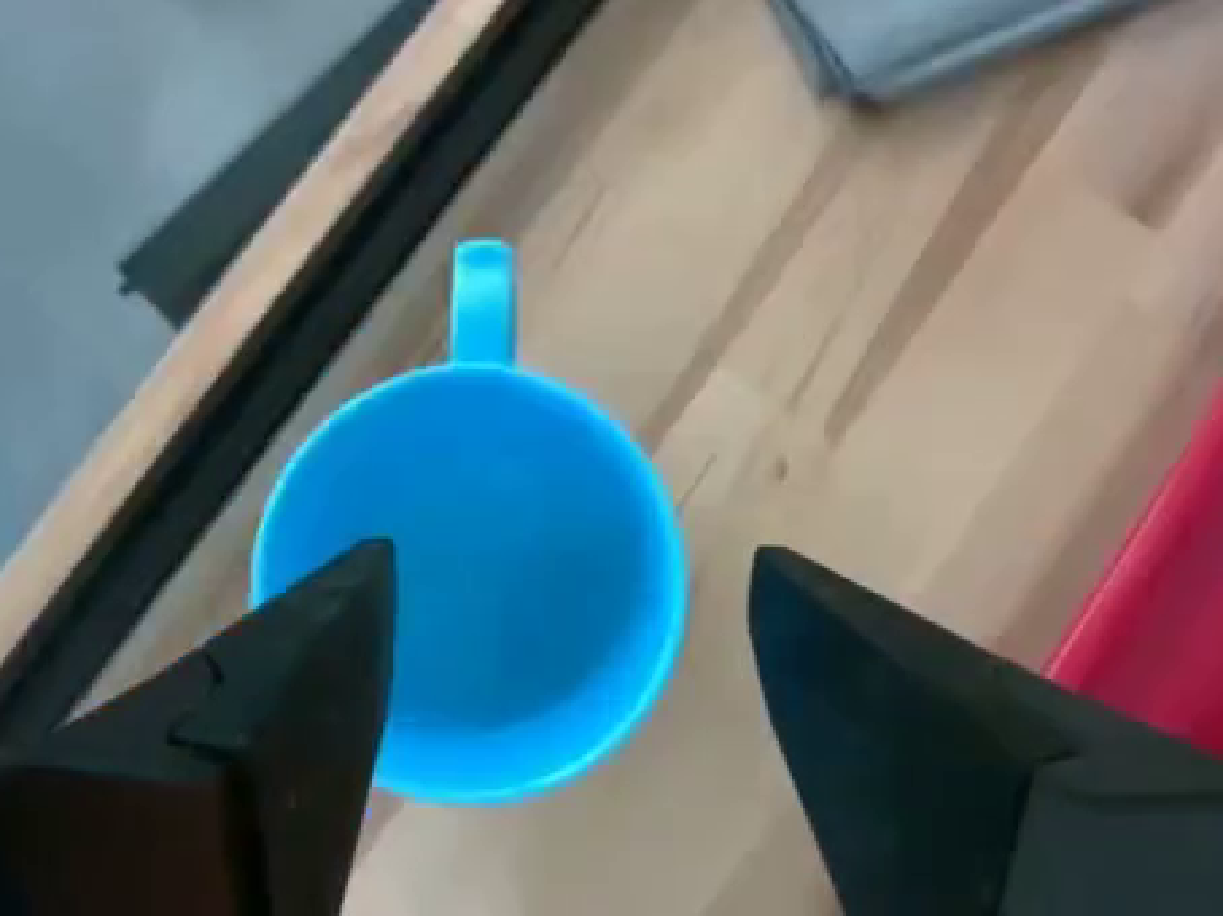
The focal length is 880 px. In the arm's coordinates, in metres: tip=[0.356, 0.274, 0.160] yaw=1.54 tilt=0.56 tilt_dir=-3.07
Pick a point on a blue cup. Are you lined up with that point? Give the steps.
Blue cup: pixel (478, 580)
Spot straight below the gripper: (580, 604)
Error right in the picture ≈ -0.023 m
Error up in the picture ≈ 0.005 m
Picture right, in the arm's axes = (cos(yaw), sin(yaw)) = (cos(1.54), sin(1.54)) = (0.031, 1.000)
Picture up, in the arm's axes = (-sin(yaw), cos(yaw)) = (-1.000, 0.031)
Move = error right × picture right + error up × picture up = -0.023 × (0.031, 1.000) + 0.005 × (-1.000, 0.031) = (-0.006, -0.023) m
Target = tip + move = (0.356, 0.274) + (-0.006, -0.023) = (0.350, 0.251) m
Distance to move = √((-0.006)² + (-0.023)²) = 0.024 m
Lined up (within 0.02 m)? 0.024 ≥ 0.02, so no
